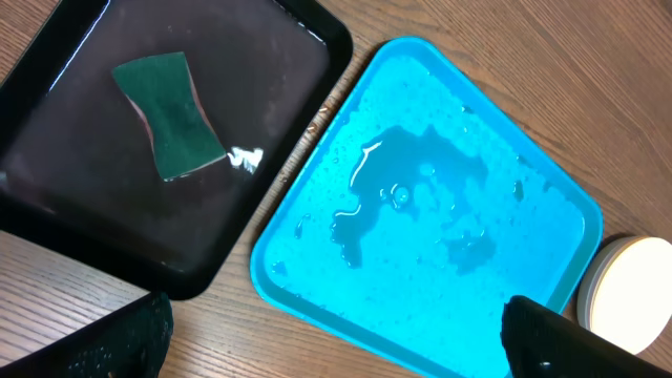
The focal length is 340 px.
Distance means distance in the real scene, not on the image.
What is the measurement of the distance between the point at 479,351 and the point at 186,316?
360 millimetres

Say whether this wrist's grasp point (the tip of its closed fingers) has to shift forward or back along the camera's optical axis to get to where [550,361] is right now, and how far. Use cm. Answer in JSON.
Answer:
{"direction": "back", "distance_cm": 1.9}

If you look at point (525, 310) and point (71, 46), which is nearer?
point (525, 310)

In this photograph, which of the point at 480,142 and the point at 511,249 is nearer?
the point at 480,142

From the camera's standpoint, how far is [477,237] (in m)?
0.412

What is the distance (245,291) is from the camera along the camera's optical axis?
1.094ft

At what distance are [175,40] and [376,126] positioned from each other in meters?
0.197

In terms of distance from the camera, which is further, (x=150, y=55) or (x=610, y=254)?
(x=610, y=254)

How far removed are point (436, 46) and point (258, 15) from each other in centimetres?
18.7

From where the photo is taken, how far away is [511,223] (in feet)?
1.403

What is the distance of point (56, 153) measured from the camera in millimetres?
264

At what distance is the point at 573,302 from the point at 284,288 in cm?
42.6

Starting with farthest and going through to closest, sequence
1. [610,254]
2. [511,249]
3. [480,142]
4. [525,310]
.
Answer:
[610,254] > [511,249] > [480,142] > [525,310]

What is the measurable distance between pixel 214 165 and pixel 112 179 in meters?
0.081

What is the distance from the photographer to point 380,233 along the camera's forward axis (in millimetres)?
368

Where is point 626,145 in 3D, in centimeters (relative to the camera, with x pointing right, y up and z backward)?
(41.5, 6.4, -48.4)

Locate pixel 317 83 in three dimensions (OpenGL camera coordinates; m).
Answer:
(-0.018, 0.101, -0.324)

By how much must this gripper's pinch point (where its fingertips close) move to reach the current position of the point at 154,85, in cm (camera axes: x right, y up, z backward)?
(-13.6, 11.2, -15.9)

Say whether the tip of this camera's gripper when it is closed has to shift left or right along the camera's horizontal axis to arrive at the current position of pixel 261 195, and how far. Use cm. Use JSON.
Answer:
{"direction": "left", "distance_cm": 6.7}

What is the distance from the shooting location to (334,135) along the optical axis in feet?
1.098

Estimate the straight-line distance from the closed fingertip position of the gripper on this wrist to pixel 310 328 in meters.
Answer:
0.290

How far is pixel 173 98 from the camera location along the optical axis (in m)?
0.262

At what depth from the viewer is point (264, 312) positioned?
342mm

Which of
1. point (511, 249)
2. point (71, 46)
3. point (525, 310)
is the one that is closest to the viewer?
point (525, 310)

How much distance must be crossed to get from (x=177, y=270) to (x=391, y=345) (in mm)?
246

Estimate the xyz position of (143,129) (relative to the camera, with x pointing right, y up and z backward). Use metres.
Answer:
(-0.161, 0.050, -0.282)

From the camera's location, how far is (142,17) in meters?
0.271
